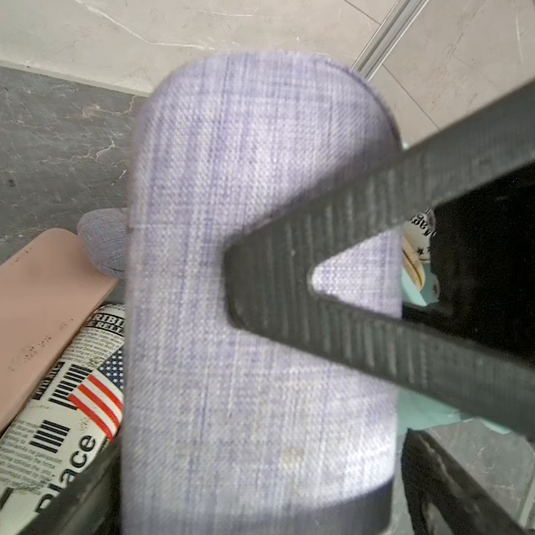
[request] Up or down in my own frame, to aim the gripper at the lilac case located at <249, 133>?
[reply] Up
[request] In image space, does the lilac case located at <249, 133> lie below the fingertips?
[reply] No
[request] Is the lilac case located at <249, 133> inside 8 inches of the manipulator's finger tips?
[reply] Yes
